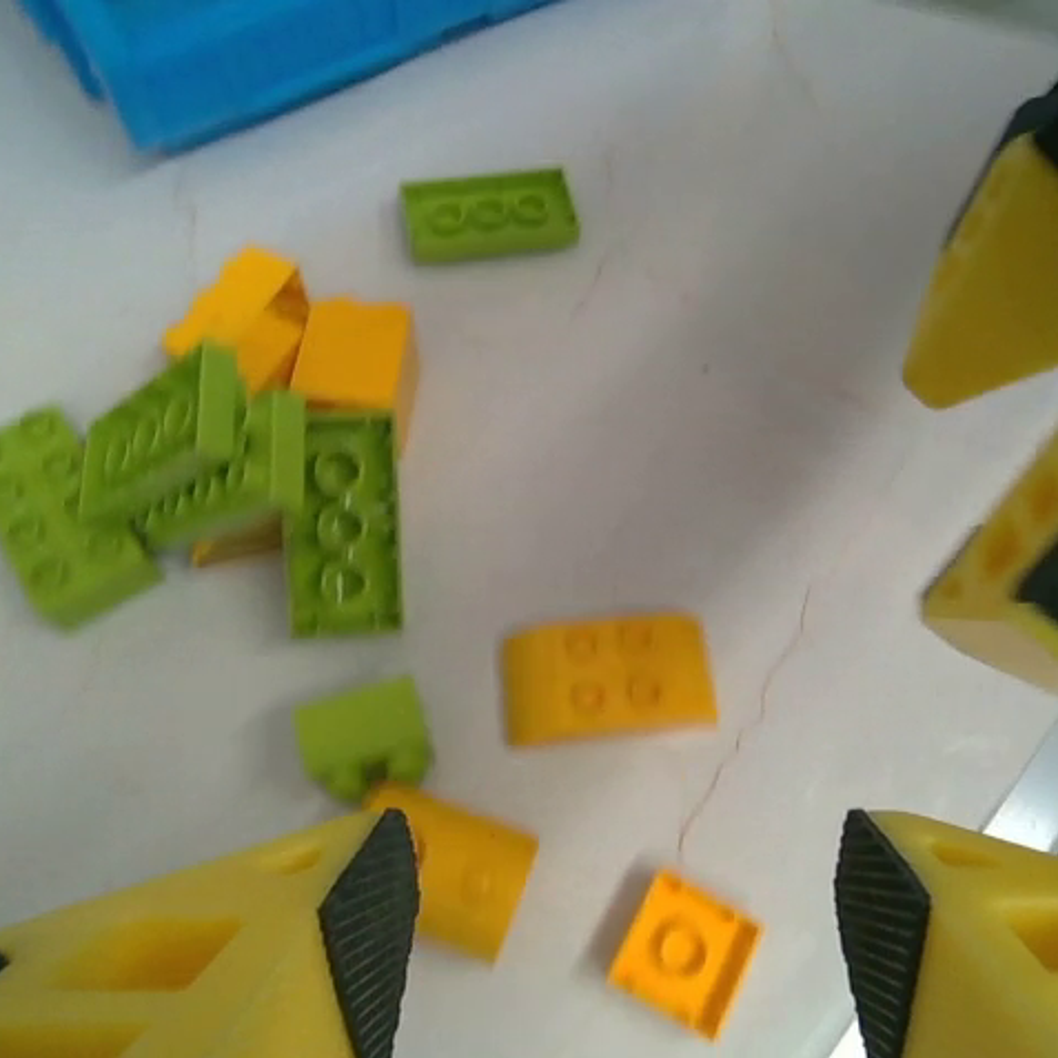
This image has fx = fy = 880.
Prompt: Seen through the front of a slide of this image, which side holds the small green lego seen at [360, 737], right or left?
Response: left

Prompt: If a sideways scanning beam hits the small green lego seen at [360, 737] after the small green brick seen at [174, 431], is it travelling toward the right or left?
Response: right

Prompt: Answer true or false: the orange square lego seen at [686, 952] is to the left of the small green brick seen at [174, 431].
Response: false

